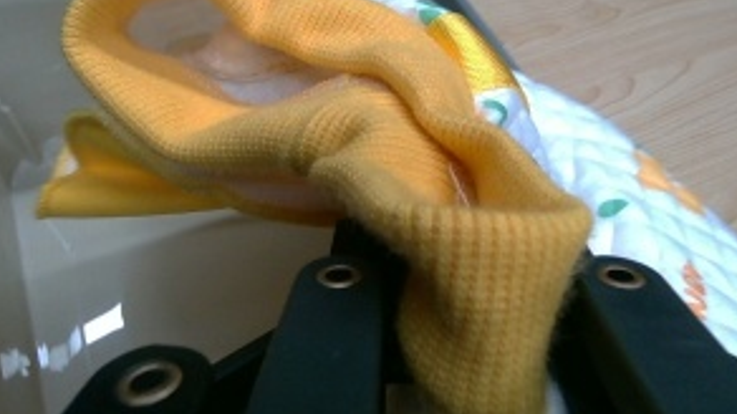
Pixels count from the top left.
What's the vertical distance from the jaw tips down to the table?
13.2 centimeters.
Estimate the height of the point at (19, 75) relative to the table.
4.7 centimeters.
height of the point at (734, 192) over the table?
0.0 centimeters.
